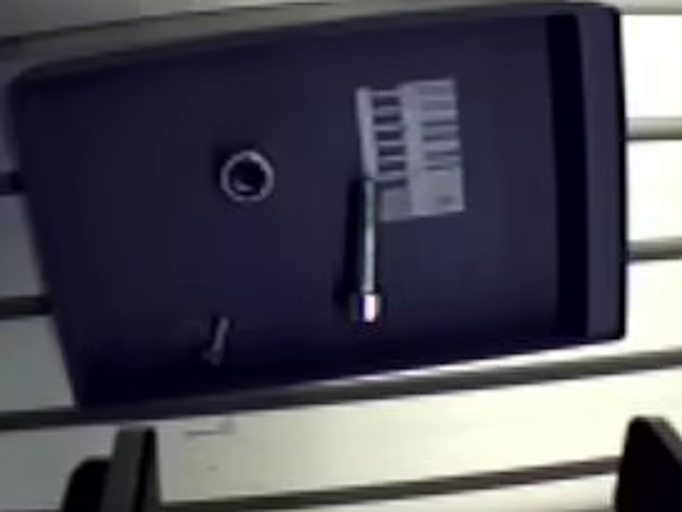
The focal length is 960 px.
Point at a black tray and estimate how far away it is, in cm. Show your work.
Position in the image: (523, 233)
Opposite edges: (35, 249), (622, 154)
Size in pixels = sqrt((622 - 35)^2 + (249 - 154)^2) = 595 px
True size: about 21.1 cm
Distance from the camera = focal length * true size / size in pixels = 960 * 21.1 / 595 = 34.0 cm
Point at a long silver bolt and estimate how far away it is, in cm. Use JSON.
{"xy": [363, 258], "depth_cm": 34.4}
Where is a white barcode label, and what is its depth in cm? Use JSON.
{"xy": [408, 116], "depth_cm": 33.2}
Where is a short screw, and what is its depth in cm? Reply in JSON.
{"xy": [216, 338], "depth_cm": 36.2}
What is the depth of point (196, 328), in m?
0.365
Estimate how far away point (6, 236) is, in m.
0.359
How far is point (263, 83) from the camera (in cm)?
32.8
